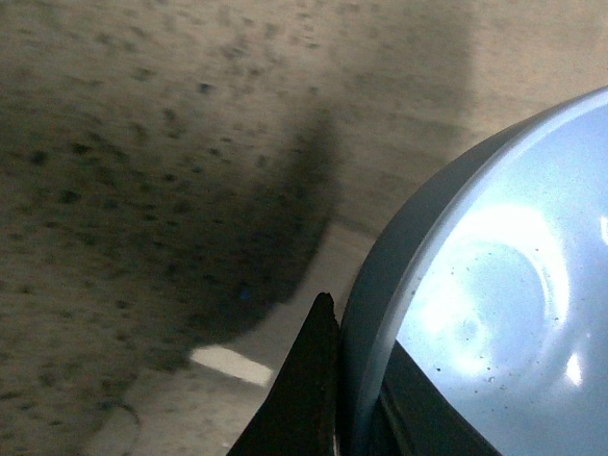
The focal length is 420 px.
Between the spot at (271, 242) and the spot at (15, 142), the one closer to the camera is the spot at (15, 142).
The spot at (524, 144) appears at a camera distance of 0.070 m.
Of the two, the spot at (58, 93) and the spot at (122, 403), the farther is the spot at (122, 403).
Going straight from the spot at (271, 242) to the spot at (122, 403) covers 0.050 m.
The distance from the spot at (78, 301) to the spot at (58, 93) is 0.036 m.
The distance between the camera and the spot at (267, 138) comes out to 0.097 m.
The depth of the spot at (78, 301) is 0.074 m.
